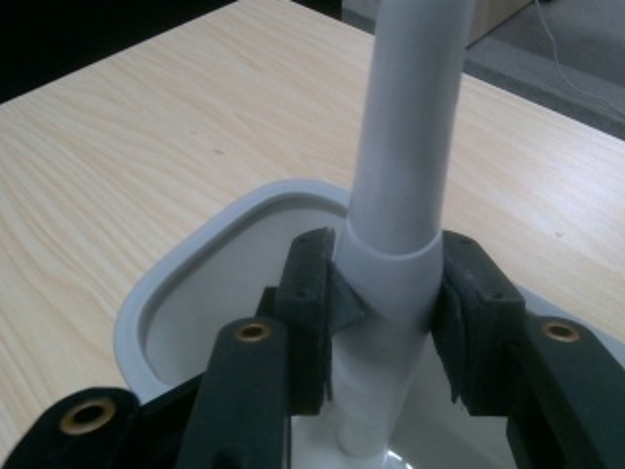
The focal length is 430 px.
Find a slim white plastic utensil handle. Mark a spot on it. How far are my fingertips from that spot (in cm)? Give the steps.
Where the fingertips would meet: at (374, 259), depth: about 11.2 cm
Slim white plastic utensil handle: at (389, 249), depth: about 8.2 cm
Ahead = object depth - fingertip depth = 8.2 - 11.2 = -3.0 cm
Right of the fingertips: about 0.1 cm
Down from the fingertips: about -0.4 cm
Distance = sqrt(ahead^2 + right^2 + down^2) = sqrt((-3.0)^2 + 0.1^2 + (-0.4)^2) = 3.0 cm
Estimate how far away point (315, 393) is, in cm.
7.4
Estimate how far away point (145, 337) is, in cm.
10.4
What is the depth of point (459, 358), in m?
0.08
